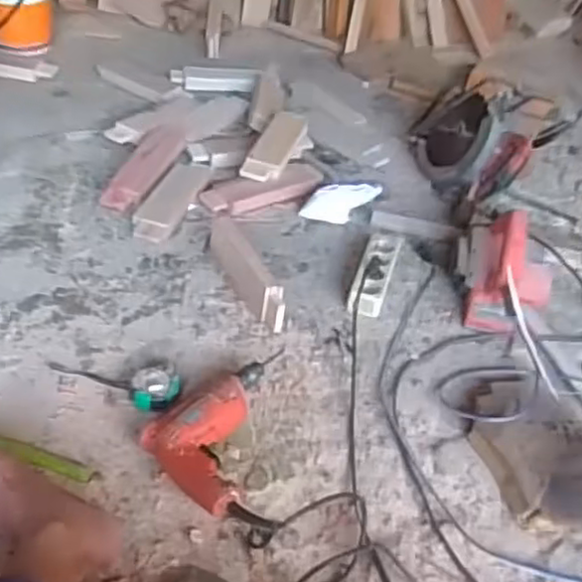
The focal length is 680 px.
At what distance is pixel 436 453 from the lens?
0.971 metres

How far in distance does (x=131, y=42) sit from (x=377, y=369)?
4.108 feet

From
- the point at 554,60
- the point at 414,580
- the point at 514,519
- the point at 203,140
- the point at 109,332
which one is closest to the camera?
the point at 414,580

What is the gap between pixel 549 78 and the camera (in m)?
2.086

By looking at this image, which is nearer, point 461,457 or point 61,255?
point 461,457

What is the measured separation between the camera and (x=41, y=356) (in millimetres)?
988

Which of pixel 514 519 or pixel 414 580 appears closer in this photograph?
pixel 414 580

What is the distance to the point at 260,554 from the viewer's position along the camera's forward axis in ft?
2.645

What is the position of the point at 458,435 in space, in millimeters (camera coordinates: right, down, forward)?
(239, 211, 994)

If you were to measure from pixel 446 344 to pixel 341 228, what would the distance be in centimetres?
33.2

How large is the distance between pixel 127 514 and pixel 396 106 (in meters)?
1.305

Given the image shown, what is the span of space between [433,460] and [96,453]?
46.9cm

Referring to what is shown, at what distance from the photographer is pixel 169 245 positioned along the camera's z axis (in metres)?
1.254

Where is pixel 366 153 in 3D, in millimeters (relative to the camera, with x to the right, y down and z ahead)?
(164, -302, 1587)

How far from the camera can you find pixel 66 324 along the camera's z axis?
1.046m

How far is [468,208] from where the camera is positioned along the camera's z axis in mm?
1386

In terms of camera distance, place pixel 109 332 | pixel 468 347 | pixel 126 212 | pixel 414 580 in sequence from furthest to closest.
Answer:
pixel 126 212 > pixel 468 347 > pixel 109 332 > pixel 414 580

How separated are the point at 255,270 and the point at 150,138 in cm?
47.2

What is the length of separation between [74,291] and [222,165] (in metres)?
0.479

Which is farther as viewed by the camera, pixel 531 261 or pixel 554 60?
pixel 554 60

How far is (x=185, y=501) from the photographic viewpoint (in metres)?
0.841

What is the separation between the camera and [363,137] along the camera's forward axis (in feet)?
5.404

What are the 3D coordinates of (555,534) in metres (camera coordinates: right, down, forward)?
(0.345, 0.322, 0.906)
